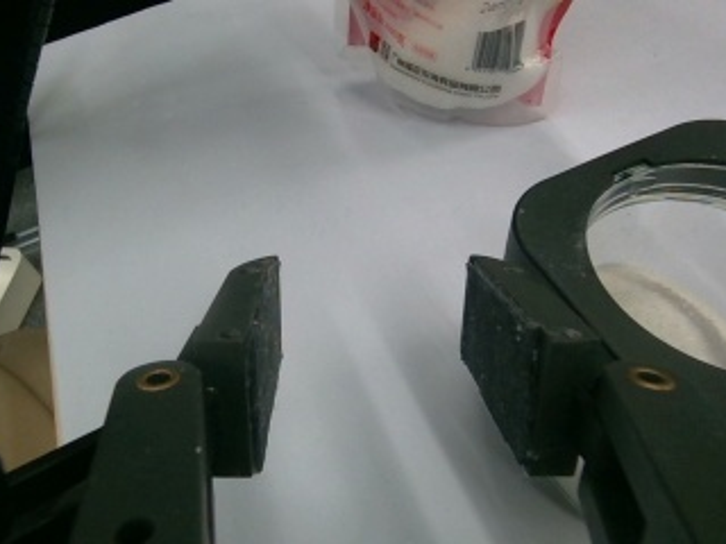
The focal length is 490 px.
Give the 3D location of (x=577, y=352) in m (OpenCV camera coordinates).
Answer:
(0.031, 0.012, 0.073)

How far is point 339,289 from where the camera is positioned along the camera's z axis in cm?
21.1

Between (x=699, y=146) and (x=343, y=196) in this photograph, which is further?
(x=343, y=196)

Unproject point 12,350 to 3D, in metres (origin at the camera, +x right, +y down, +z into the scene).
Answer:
(-0.200, 0.045, 0.269)

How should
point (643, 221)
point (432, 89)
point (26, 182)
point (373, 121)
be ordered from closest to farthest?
point (643, 221)
point (432, 89)
point (373, 121)
point (26, 182)

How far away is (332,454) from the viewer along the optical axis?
17.1 cm

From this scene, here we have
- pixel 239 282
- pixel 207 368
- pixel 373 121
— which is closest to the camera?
pixel 207 368

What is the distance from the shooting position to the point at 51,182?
275 millimetres

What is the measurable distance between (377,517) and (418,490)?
1.6cm

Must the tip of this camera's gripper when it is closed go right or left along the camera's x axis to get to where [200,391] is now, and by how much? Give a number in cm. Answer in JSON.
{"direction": "left", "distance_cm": 2.5}

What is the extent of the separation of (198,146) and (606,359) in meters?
0.256

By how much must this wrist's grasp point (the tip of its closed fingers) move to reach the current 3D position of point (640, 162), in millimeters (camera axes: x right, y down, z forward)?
(67, -34, 13)

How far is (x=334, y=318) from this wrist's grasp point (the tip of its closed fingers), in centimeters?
9.2

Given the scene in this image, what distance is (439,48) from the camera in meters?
0.222

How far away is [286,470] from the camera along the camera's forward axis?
0.169 meters

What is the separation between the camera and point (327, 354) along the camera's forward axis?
0.193m

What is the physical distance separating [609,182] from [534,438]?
72 millimetres

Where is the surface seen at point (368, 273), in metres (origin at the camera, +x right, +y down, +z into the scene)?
(0.002, 0.000, 0.214)

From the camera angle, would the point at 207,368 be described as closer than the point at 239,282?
Yes

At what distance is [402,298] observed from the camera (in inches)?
8.07

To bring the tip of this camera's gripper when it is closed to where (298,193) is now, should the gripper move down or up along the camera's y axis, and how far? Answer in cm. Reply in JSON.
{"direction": "up", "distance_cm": 4.6}

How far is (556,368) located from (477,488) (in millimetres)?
103

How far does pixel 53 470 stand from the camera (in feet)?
0.201

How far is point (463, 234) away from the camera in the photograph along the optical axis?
0.727 ft

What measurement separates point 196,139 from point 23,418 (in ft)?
0.555

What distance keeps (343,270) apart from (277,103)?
133 mm

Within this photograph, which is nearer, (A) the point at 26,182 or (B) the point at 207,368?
(B) the point at 207,368
